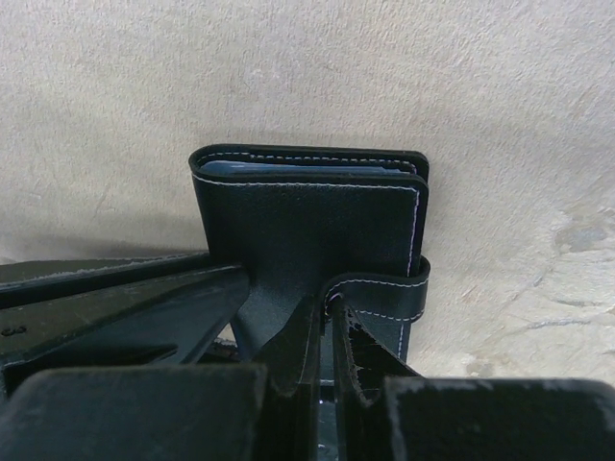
The distance from the camera to the surface at x=504, y=42 is eleven centimetres.
The estimated depth of the surface at x=247, y=117 from the camera is thirteen centimetres.
The surface at x=1, y=116 has a depth from the camera of fifteen centimetres.
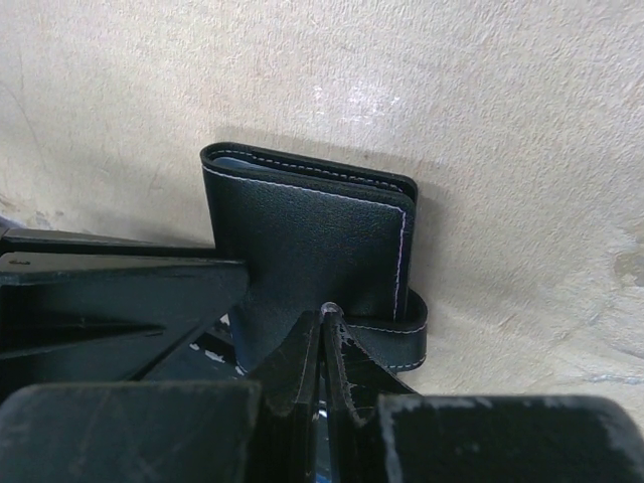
The distance from the camera to the surface at x=535, y=94 is eleven centimetres.
The estimated depth of the surface at x=468, y=59 from the camera is eleven centimetres.
The surface at x=324, y=337 has a depth from the camera of eleven centimetres.
